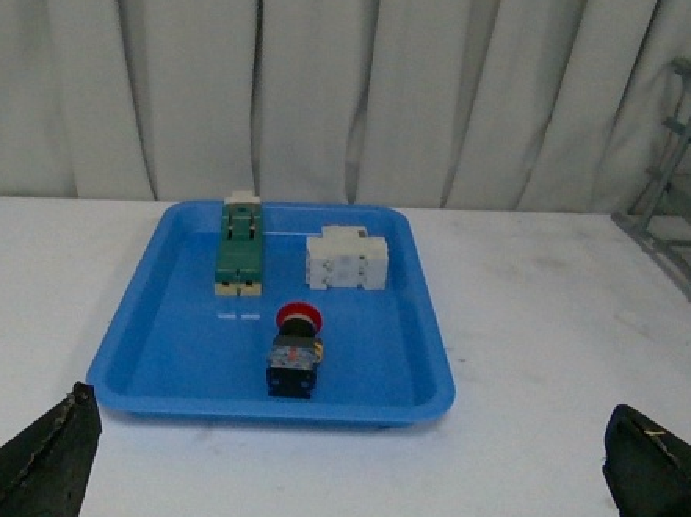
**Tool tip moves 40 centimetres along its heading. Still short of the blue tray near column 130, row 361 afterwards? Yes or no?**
No.

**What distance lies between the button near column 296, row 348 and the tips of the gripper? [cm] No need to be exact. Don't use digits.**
Thirty-eight centimetres.

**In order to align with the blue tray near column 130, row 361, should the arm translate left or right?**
Left.

